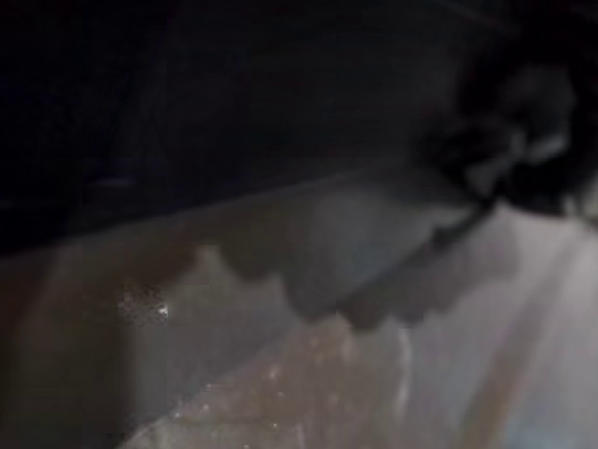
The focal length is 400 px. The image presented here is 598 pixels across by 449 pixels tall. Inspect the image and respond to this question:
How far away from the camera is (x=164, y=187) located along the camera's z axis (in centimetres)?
10.4

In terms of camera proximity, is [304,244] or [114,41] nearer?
[114,41]

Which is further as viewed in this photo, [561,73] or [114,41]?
[561,73]

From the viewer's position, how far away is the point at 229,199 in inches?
4.82

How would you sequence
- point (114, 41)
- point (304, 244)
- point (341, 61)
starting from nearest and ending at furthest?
point (114, 41) → point (341, 61) → point (304, 244)

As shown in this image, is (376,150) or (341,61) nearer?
(341,61)

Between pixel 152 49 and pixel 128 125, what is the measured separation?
1.8 cm

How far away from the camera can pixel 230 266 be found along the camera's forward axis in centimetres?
11.4

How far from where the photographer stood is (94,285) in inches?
3.73

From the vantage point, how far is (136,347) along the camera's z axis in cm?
9.2

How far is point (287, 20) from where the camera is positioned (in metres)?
0.078

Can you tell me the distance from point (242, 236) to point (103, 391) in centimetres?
5.1

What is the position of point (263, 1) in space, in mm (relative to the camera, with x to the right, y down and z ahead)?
(-6, -39, 73)

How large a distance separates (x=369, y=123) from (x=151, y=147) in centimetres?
6.4

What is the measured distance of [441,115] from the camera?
139 millimetres

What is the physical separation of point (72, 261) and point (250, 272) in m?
0.042

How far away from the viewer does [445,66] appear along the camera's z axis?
0.111m

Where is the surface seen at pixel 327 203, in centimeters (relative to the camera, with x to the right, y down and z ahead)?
(1.0, -0.8, 14.2)

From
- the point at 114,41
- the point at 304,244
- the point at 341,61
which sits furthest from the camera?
the point at 304,244

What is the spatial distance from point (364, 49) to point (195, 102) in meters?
0.040

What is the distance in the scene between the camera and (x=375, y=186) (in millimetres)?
160

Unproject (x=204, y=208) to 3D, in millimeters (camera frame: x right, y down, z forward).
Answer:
(-26, -4, 118)

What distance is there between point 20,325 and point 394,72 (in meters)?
0.101
